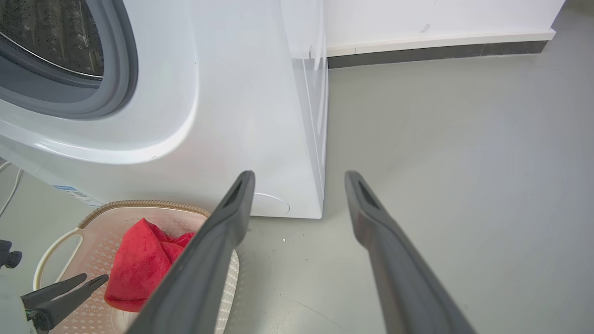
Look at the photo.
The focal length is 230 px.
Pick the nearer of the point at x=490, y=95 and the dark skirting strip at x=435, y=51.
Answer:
the point at x=490, y=95
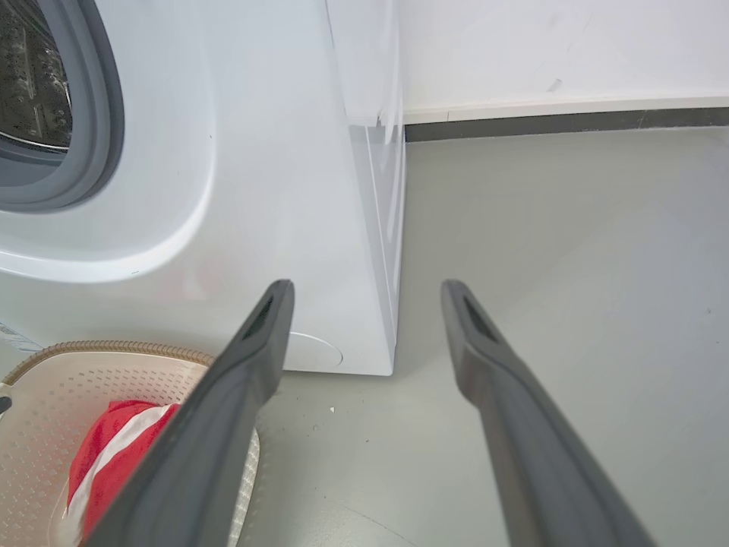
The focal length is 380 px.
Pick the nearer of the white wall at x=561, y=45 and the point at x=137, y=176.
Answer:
the point at x=137, y=176
